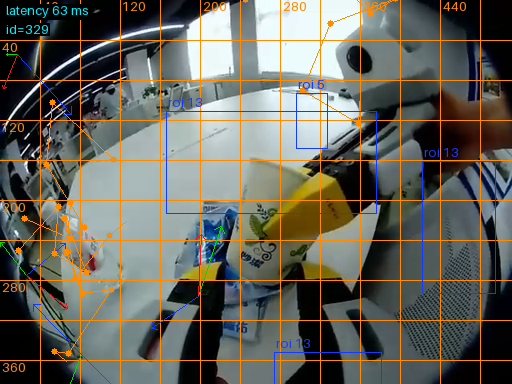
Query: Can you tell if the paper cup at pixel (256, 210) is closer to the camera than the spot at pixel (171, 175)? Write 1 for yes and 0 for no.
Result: 1
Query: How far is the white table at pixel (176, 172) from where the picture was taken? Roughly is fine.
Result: 40 centimetres
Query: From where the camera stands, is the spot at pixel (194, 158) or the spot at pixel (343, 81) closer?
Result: The spot at pixel (194, 158)
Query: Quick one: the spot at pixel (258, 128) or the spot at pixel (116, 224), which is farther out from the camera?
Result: The spot at pixel (258, 128)
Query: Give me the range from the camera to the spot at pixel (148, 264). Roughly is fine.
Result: 21 centimetres
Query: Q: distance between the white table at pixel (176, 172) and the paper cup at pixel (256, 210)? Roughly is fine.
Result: 37 centimetres
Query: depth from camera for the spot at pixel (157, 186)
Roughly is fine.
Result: 36 centimetres
